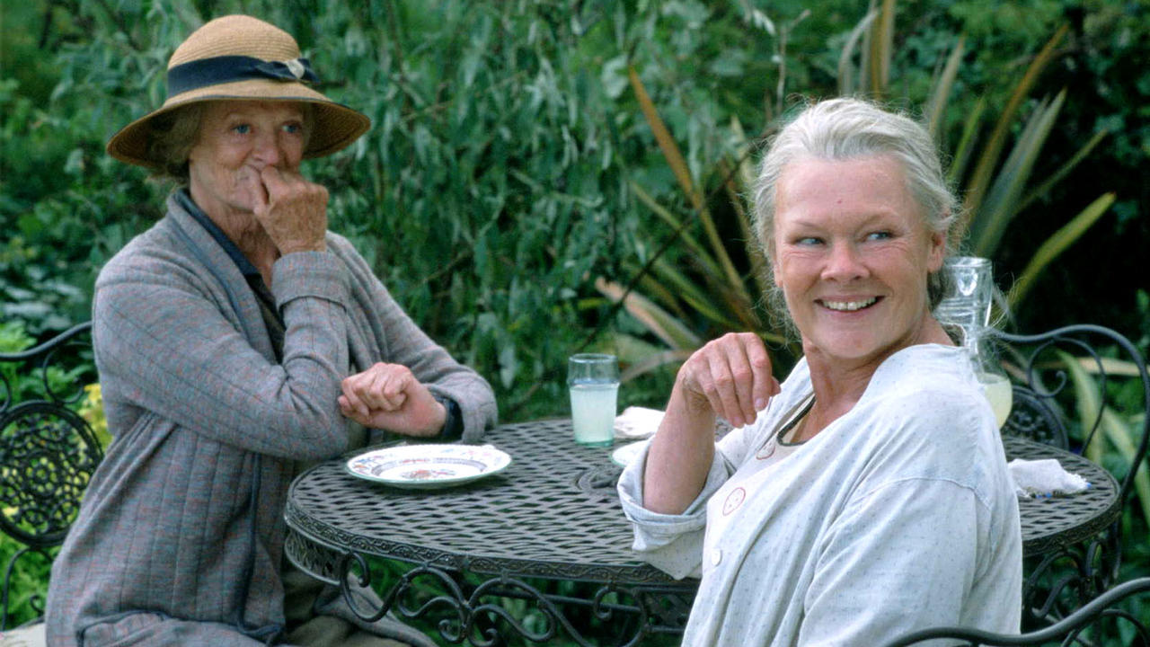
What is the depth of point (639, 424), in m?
2.533
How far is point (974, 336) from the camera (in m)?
2.238
